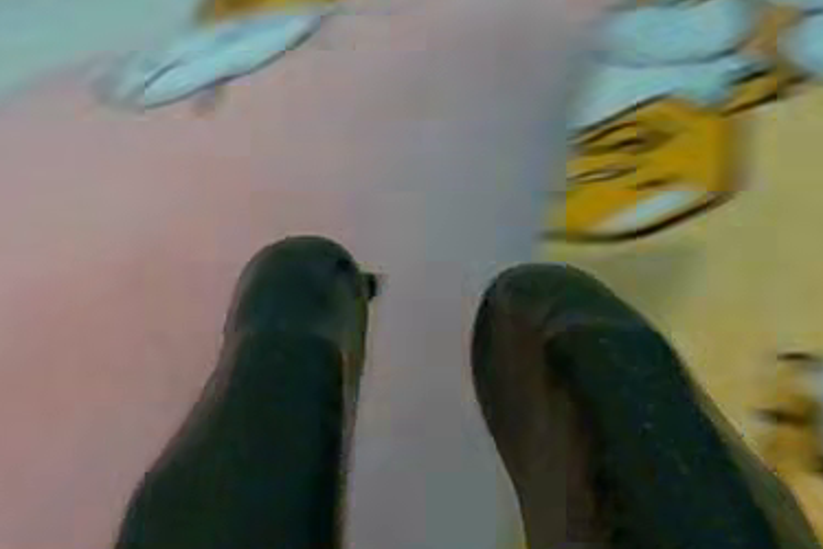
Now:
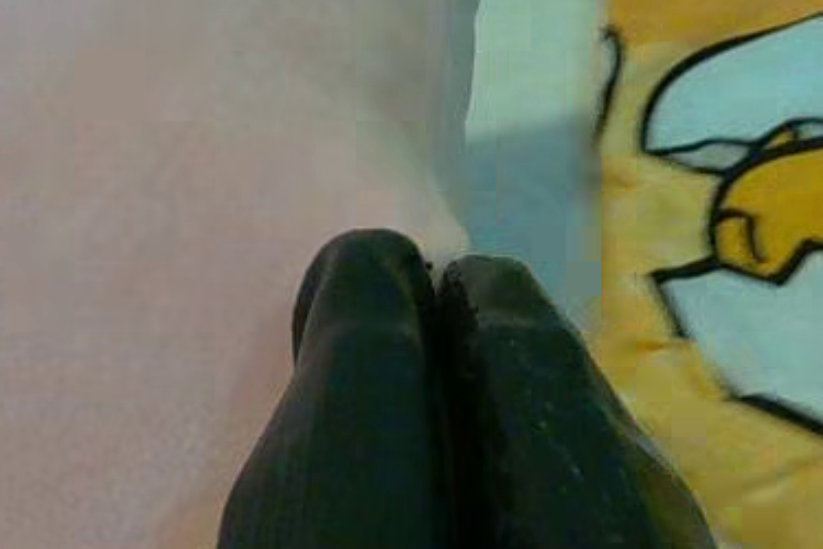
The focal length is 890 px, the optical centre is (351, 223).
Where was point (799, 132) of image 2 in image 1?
hidden
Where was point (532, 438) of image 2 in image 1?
on the gripper
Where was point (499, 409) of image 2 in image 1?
on the gripper
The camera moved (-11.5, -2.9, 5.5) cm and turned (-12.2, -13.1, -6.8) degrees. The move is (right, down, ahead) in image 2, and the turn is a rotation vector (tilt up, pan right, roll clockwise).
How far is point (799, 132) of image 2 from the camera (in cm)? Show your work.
Match in image 1: hidden, so can't triangulate
Depth ≈ 33.8 cm
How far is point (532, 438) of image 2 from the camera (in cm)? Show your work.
Match in image 1: it moves with the camera, so can't triangulate
Depth ≈ 6.1 cm
